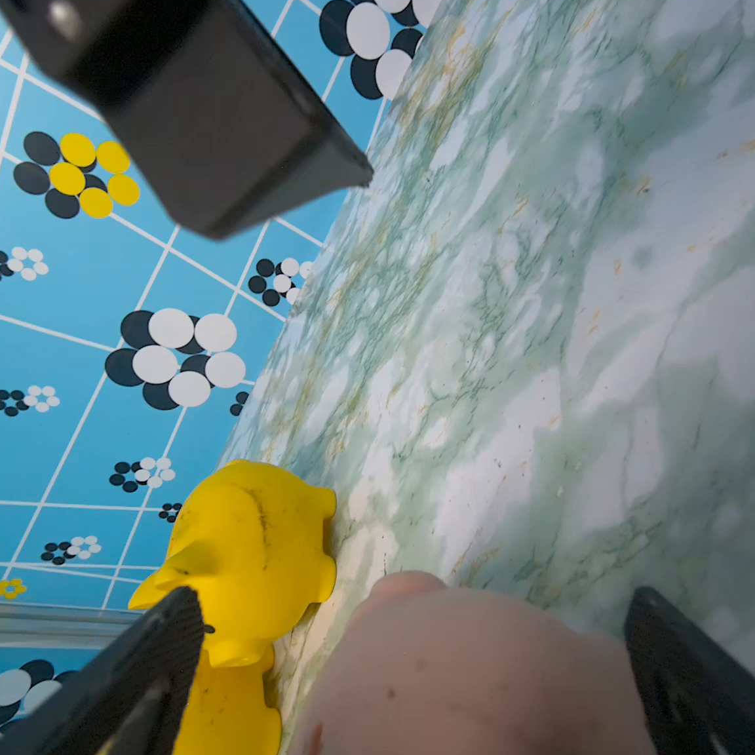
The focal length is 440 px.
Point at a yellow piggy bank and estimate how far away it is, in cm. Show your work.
Pixel: (249, 557)
Endpoints: (175, 524), (314, 602)
Size in the image = sqrt((314 - 175)^2 + (602 - 524)^2) = 159 px
Real size: about 9.5 cm
Distance from the camera = focal length * real size / size in the image = 440 * 9.5 / 159 = 26.3 cm
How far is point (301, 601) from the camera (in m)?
0.26
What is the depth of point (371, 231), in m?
0.43
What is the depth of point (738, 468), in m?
0.13
